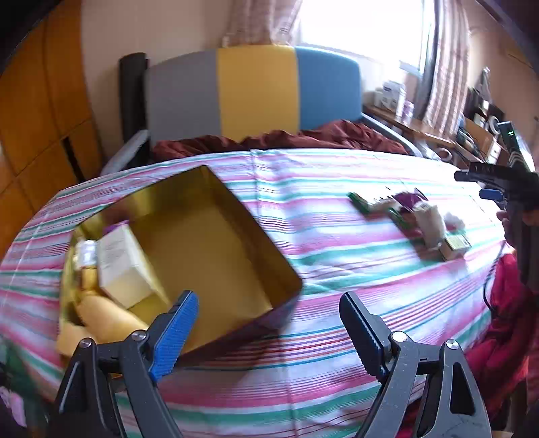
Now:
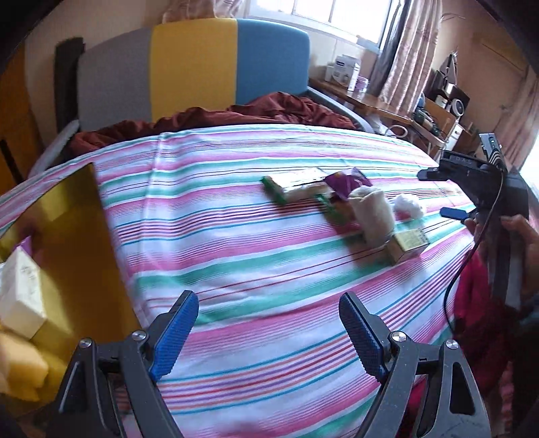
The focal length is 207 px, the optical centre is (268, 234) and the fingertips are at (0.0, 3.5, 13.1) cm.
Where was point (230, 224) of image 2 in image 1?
[333, 225]
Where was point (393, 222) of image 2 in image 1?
[444, 230]
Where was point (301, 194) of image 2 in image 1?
[379, 207]
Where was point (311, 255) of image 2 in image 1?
[390, 249]
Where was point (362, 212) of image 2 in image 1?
[423, 221]
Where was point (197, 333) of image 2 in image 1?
[318, 298]
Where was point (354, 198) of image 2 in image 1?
[418, 210]
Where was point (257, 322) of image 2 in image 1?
[360, 290]
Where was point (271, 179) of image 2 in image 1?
[357, 194]
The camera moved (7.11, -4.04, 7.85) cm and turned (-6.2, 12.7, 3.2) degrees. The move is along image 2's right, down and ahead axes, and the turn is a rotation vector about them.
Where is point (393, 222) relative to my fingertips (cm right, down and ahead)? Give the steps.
Same point in image 1: (444, 230)
Lens distortion: too large to triangulate
Depth ≈ 23.0 cm
Right of the camera ≈ 16.1 cm
Down from the camera ≈ -1.5 cm
Offset = (right, down, depth) − fingertips = (16.1, -1.5, 23.0) − (0.0, 3.5, 13.1) = (16.1, -5.0, 9.9) cm
Would the fingertips close on that exact spot? no
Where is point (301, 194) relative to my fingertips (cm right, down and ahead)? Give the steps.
Same point in image 1: (379, 207)
Lens distortion: too large to triangulate
Depth ≈ 27.4 cm
Right of the camera ≈ 4.5 cm
Down from the camera ≈ -5.4 cm
Offset = (right, down, depth) − fingertips = (4.5, -5.4, 27.4) − (0.0, 3.5, 13.1) = (4.5, -8.9, 14.3) cm
Would the fingertips close on that exact spot? no
